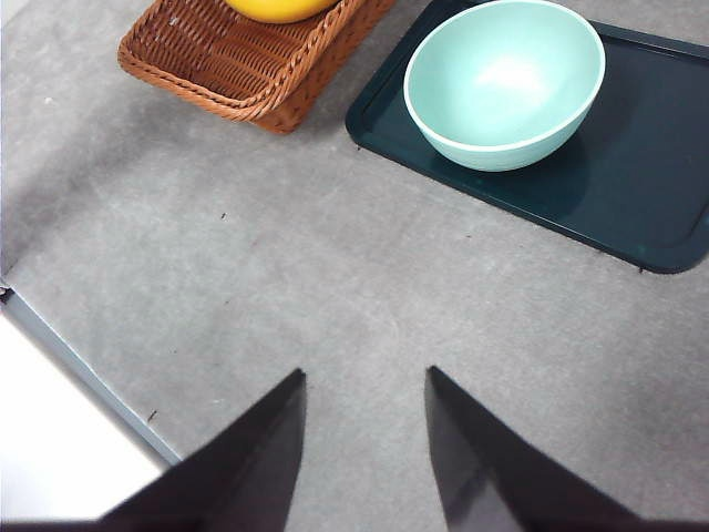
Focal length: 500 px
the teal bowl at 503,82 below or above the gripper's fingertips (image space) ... Above.
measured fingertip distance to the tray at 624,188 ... 26 cm.
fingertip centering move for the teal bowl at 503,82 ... Right: 10 cm; up: 6 cm.
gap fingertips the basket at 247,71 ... 41 cm.
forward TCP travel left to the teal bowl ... 29 cm.
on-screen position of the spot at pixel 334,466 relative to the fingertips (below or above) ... Below.
